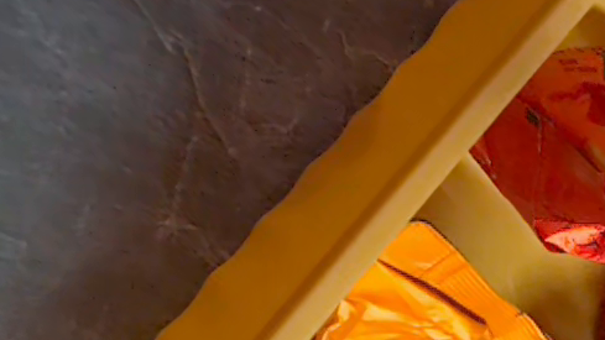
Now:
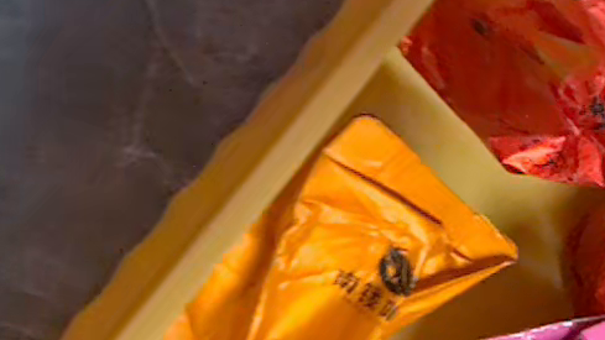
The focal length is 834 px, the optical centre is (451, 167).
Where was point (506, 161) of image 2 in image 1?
[548, 240]
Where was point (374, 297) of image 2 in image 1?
out of view
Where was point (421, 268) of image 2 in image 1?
out of view
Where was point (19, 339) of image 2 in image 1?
out of view
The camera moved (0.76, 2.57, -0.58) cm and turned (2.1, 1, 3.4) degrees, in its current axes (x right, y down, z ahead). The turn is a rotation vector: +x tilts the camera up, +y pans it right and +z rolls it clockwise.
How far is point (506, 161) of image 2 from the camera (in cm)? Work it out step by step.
Match in image 1: (548, 240)
Lens distortion: small
With the camera's turn undone = (548, 240) rotated by (-2.1, -1, -3.4) degrees = (539, 265)
Parallax in y = 265 - 161 = 104 px
Pixels from centre = 265 - 167 = 98 px
Depth = (focal length · move down - pixels from centre · move ahead) / parallax = (834 · 2.57 - 98 · (-0.58)) / 104 = (2143.38 - (-56.84)) / 104 = 2200.22 / 104 = 21.2 cm
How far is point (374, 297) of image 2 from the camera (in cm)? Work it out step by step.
Match in image 1: out of view, so can't triangulate
Depth ≈ 18.4 cm
